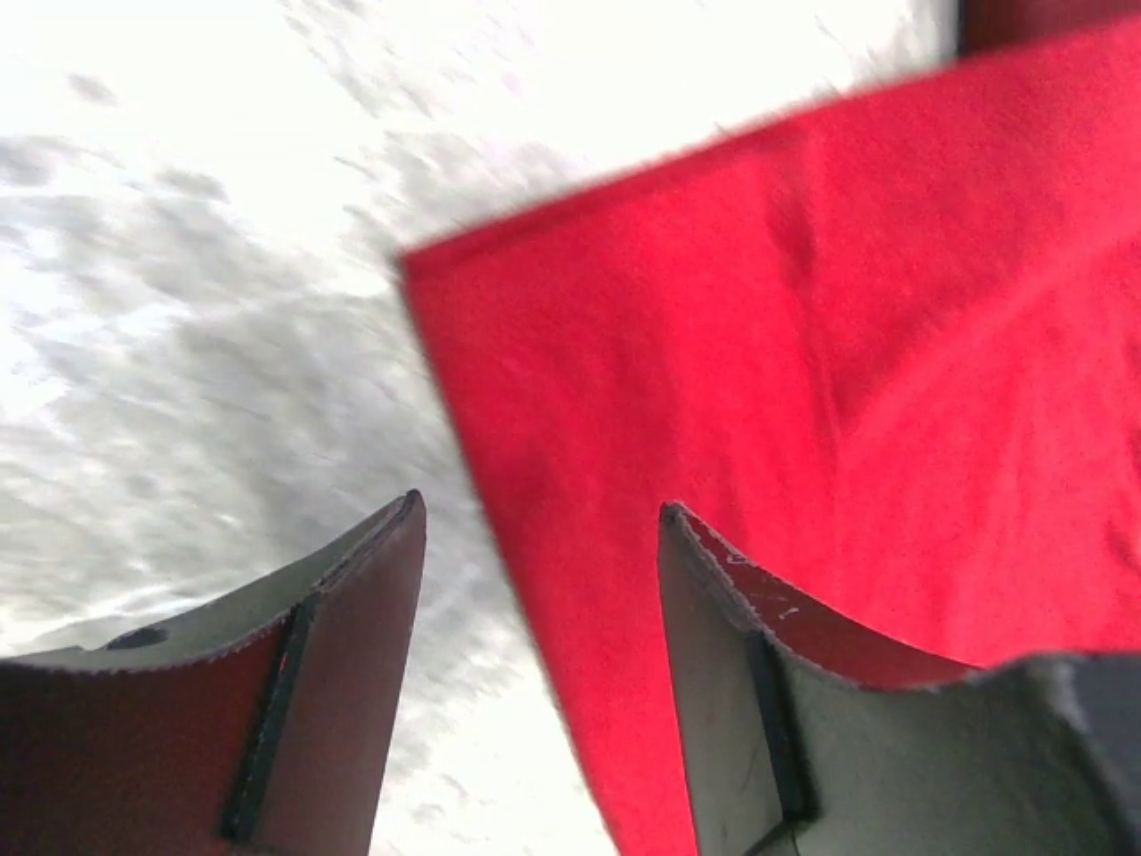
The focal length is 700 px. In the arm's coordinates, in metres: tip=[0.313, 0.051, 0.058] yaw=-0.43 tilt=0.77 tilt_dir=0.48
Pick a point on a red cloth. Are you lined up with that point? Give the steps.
Red cloth: pixel (845, 330)
Where the gripper would land if lowered straight down: (458, 452)
Error right in the image ≈ 0.135 m
Error up in the image ≈ 0.025 m
Image right, in the arm's axes = (cos(yaw), sin(yaw)) = (cos(-0.43), sin(-0.43)) = (0.909, -0.417)
Image up, in the arm's axes = (-sin(yaw), cos(yaw)) = (0.417, 0.909)
Move = error right × image right + error up × image up = 0.135 × (0.909, -0.417) + 0.025 × (0.417, 0.909) = (0.133, -0.034) m
New position = tip + move = (0.313, 0.051) + (0.133, -0.034) = (0.446, 0.017) m
Distance to move = √(0.133² + (-0.034)²) = 0.137 m
Lined up (within 0.02 m)? 0.137 ≥ 0.02, so no
